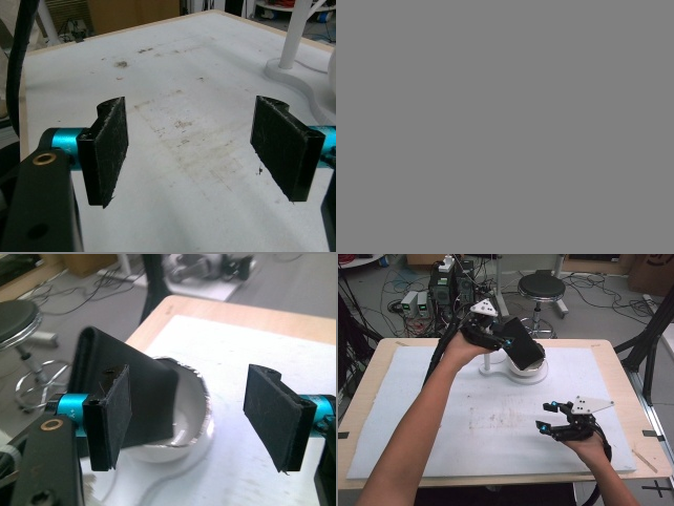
From the viewpoint of this photo, pixel (x=174, y=215) is 19 cm away.
From the viewpoint of this photo, pixel (x=280, y=178) is 9 cm away.
From the viewpoint of this photo, pixel (x=95, y=91) is 36 cm away.
From the viewpoint of this photo, pixel (x=256, y=16) is 272 cm away.
From the viewpoint of this photo, pixel (x=166, y=22) is 61 cm away.
From the viewpoint of this photo, pixel (x=332, y=240) is 7 cm away.
The distance from the camera to pixel (x=313, y=85) is 30 cm.
